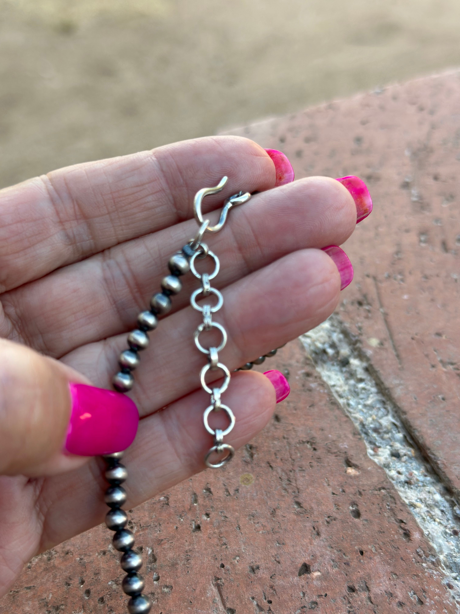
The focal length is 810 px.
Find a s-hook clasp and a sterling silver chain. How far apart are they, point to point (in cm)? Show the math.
S-hook clasp: pixel (225, 208), depth ~ 16.0 cm
Sterling silver chain: pixel (209, 325), depth ~ 15.3 cm
Gap in the image plane ~ 2.3 cm
Depth gap = 16.0 - 15.3 = 0.7 cm
Distance = sqrt(gap in the image plane**2 + depth gap**2) = sqrt(2.3**2 + 0.7**2) = 2.4 cm
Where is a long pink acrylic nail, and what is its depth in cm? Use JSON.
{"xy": [100, 421], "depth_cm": 14.0}
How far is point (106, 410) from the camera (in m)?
0.142
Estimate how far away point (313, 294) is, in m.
0.148
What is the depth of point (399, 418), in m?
0.163
